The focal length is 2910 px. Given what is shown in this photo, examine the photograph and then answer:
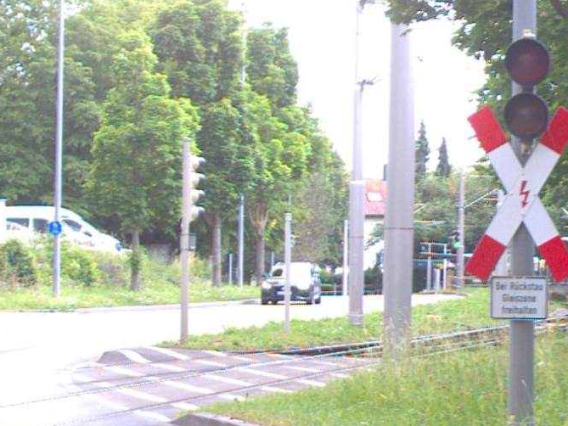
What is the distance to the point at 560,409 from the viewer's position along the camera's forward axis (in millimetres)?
22500

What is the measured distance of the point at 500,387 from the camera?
23906 mm

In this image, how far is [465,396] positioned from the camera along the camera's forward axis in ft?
81.3

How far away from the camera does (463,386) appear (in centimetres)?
2416

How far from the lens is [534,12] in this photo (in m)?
30.1
